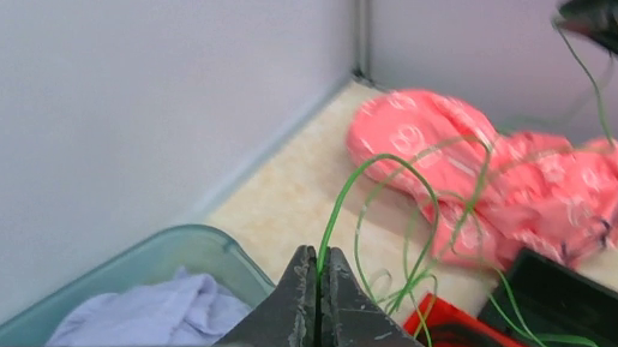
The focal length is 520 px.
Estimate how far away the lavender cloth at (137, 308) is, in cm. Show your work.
True size ≈ 20.5 cm
Edge pixels: (74, 310), (246, 306)
Size in pixels = √((246 − 74)² + (310 − 306)²) = 172 px
Distance from the camera = focal length × true size ÷ size in pixels = 520 × 20.5 ÷ 172 = 62.0 cm
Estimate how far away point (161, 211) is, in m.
0.748
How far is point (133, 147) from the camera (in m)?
0.659
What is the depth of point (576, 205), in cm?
61.2
